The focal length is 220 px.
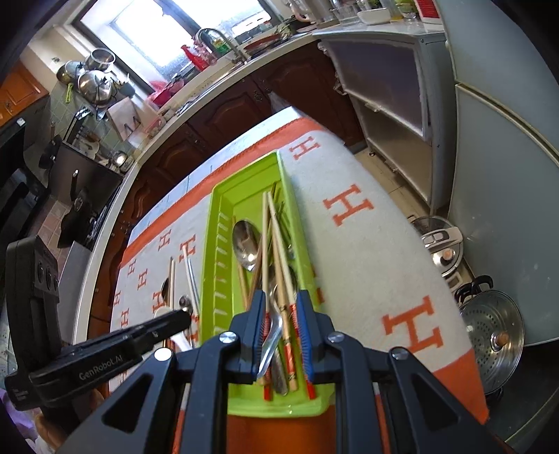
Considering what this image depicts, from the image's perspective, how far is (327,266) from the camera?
20.6cm

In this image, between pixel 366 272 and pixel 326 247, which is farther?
pixel 326 247

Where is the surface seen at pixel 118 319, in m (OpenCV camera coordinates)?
(-0.411, 0.198, 0.401)

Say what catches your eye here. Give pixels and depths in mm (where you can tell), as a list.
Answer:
- tray (210, 258): 241 mm
- fork (282, 213)

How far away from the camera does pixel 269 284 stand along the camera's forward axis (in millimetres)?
212

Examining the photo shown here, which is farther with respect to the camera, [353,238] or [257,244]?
[257,244]

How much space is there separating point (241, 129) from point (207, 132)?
0.553ft

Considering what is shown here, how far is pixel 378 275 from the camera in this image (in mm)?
175

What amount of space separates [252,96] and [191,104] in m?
0.28

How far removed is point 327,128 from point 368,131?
215 millimetres

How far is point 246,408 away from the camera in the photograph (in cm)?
13.6

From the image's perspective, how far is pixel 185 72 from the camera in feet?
3.35

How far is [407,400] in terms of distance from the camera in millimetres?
42

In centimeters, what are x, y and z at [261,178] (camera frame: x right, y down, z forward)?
(-2.7, -9.1, 30.3)

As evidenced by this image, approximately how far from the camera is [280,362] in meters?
0.17

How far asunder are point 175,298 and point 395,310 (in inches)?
12.14

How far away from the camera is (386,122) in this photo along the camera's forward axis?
2.214ft

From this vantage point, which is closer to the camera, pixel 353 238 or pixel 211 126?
pixel 353 238
